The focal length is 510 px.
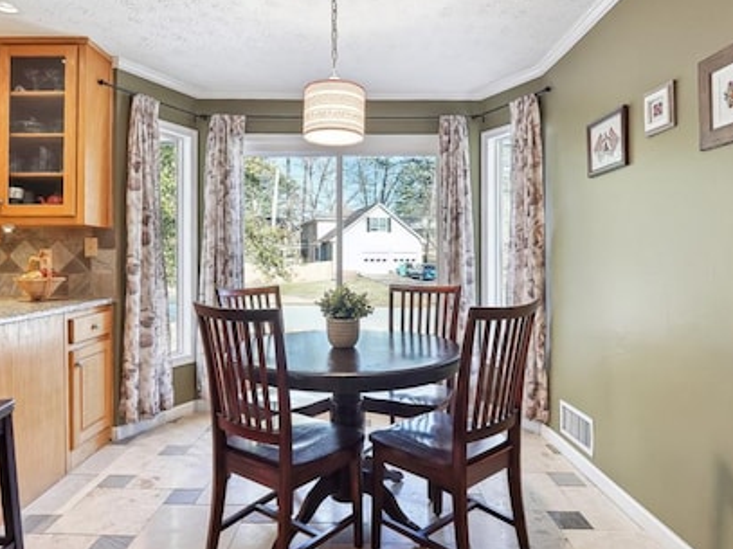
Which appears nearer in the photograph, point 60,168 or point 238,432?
point 238,432

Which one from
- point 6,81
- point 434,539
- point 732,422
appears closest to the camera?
point 732,422

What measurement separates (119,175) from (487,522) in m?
3.00

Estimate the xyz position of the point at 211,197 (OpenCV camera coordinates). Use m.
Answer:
(-1.17, -0.59, 3.81)

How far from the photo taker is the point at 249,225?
4187 millimetres

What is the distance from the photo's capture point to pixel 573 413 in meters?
3.07

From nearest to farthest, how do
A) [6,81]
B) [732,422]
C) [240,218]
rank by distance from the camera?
[732,422] < [6,81] < [240,218]

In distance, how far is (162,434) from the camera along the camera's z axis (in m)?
3.48

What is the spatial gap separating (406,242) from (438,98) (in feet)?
3.92

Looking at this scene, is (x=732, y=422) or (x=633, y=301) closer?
(x=732, y=422)

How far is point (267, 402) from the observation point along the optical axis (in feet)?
6.11

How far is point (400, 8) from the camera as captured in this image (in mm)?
2567

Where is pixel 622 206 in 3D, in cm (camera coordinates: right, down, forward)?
(125, -34, 250)

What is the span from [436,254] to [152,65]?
2.50 m

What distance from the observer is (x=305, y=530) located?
6.47 feet

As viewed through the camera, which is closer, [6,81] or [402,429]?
[402,429]

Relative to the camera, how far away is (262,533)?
2.30 meters

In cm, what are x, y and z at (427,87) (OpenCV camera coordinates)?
(47, -144, 384)

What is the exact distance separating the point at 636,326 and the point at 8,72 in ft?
12.2

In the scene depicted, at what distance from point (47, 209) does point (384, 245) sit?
243 centimetres

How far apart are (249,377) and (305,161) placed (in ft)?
8.78

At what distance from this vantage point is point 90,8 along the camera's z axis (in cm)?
258

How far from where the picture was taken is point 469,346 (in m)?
1.81
